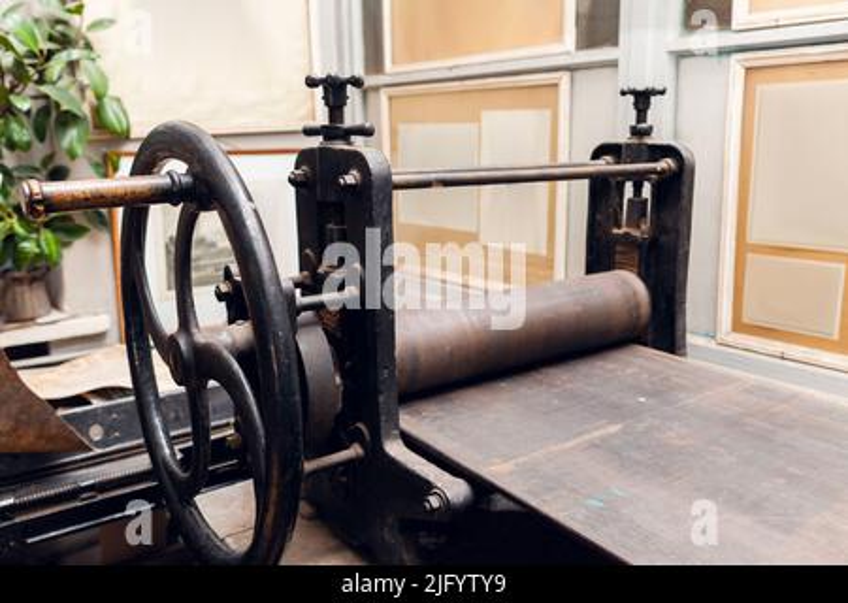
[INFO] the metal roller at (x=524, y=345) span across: 16 centimeters
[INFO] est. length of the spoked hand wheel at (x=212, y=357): 71 centimeters
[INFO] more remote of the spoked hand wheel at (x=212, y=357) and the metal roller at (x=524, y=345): The metal roller
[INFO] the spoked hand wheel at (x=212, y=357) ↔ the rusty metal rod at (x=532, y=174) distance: 84 centimeters
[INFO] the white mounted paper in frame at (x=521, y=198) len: 42 centimeters
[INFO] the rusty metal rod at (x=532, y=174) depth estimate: 250 centimeters
